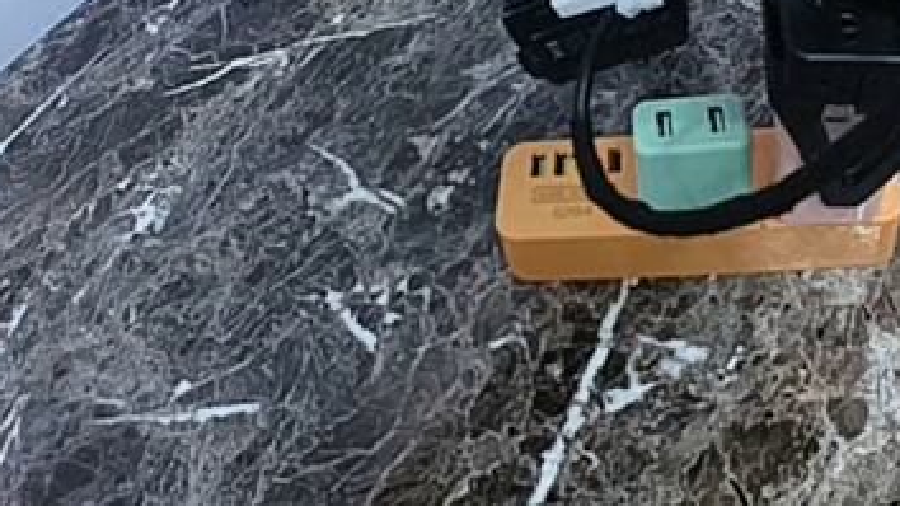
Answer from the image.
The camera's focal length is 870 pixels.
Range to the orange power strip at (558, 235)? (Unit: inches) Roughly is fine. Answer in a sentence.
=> Seen from the camera, the orange power strip at (558, 235) lies at a depth of 13 inches.
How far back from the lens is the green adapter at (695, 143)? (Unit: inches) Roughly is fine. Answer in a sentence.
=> The distance from the camera to the green adapter at (695, 143) is 11 inches.
